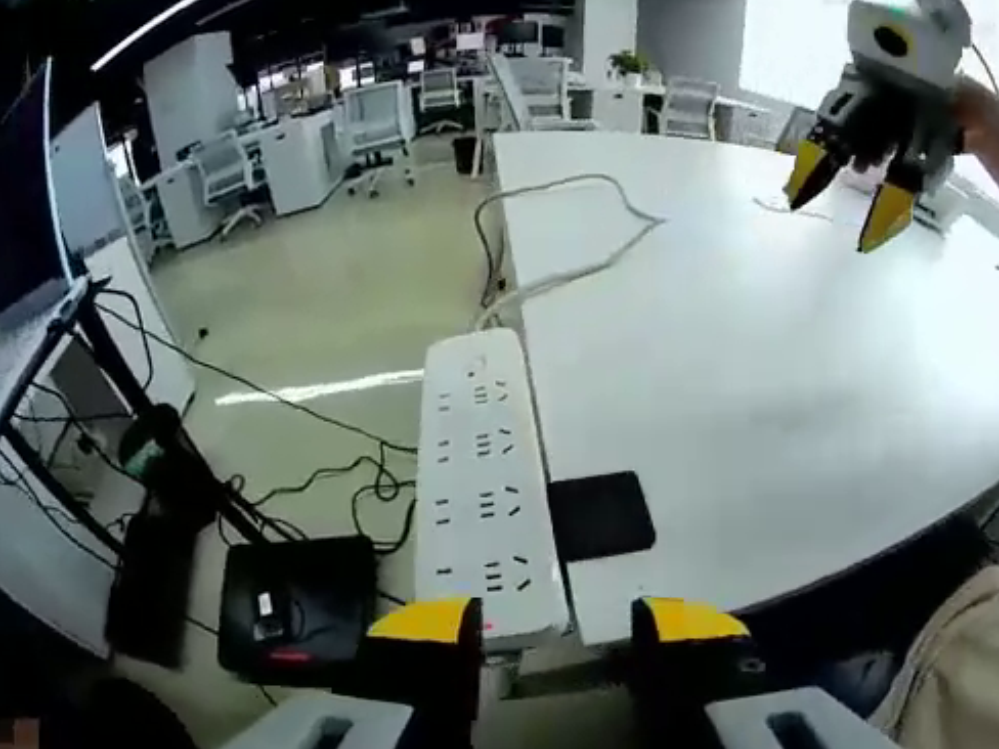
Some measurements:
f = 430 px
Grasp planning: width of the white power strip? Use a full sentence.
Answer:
For the white power strip, the width is 2.8 in.
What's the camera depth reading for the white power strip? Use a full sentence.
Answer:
Along the camera's viewing axis, the white power strip is 8.3 in out.
